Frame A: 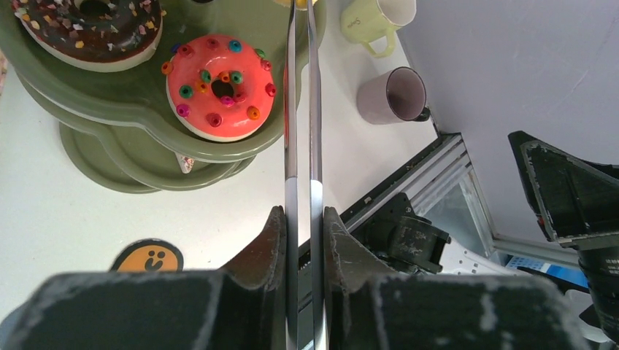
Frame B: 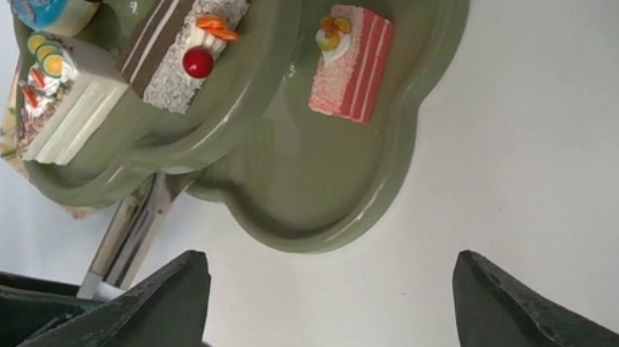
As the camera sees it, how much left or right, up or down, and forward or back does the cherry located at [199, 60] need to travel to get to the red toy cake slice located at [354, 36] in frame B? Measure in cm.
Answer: 6.9 centimetres right, 3.5 centimetres up, 9.4 centimetres forward
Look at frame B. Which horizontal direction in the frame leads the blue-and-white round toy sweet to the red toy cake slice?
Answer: right
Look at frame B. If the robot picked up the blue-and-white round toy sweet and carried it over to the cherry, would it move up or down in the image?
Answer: down
